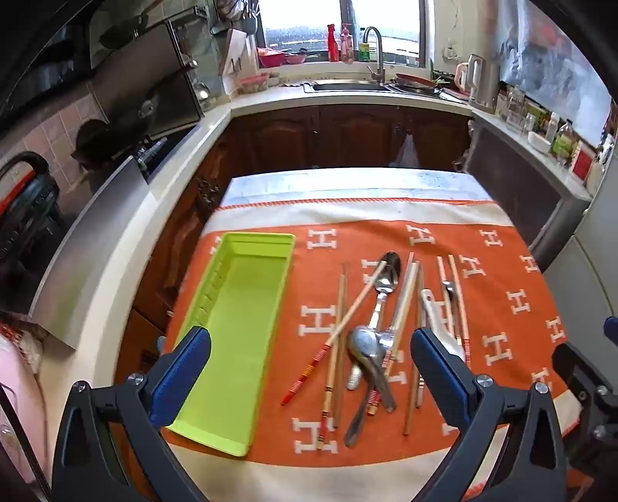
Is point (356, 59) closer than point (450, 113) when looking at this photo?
No

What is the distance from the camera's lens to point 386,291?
0.311m

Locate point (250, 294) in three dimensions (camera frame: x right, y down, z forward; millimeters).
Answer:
(-84, 47, 331)

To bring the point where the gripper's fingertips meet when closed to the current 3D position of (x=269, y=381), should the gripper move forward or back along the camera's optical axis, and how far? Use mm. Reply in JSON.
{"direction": "forward", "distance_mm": 122}

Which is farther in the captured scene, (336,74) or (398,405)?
(336,74)

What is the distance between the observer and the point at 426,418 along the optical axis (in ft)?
0.667

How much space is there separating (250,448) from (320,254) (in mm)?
291

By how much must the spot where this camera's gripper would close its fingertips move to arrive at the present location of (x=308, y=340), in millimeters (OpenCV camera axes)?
(-1, 63, 154)

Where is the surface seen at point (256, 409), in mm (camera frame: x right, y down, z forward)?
(-57, 161, 217)

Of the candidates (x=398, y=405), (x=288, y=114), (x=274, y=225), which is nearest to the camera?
(x=398, y=405)

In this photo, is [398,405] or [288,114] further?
[288,114]

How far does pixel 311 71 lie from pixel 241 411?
1527 mm

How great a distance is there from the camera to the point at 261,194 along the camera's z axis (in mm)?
499

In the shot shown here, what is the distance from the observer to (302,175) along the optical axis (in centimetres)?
53.5

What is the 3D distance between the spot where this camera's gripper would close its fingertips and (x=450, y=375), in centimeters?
8.1

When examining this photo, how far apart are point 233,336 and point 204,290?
0.252 ft

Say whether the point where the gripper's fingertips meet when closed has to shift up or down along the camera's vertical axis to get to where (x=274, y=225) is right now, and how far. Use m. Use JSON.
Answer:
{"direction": "up", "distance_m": 0.099}

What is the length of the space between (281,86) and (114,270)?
120.4cm

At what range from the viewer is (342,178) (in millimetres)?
514

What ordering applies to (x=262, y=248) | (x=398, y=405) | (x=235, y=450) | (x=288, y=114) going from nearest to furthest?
(x=235, y=450) → (x=398, y=405) → (x=262, y=248) → (x=288, y=114)

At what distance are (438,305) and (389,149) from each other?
2.816 ft

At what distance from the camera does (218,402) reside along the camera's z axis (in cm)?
23.5

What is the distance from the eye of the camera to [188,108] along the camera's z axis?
66.5 centimetres

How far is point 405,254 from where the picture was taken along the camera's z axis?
35.7 cm

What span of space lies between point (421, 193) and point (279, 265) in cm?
34.3

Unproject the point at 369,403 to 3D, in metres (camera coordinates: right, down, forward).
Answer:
(0.065, 0.156, 0.222)

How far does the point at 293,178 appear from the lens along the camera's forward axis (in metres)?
0.530
